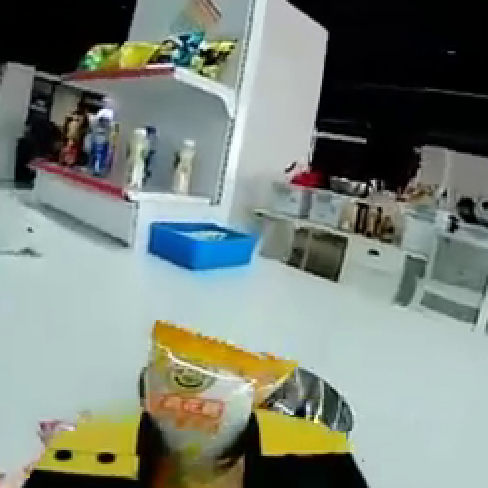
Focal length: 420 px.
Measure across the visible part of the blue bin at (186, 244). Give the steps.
Physical span ≈ 31.0 cm
Edges: (149, 245), (253, 245)
Apparent span = 253 − 149 = 104 px
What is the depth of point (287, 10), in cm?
320.0
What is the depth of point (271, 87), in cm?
320.0
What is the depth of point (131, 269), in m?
0.995
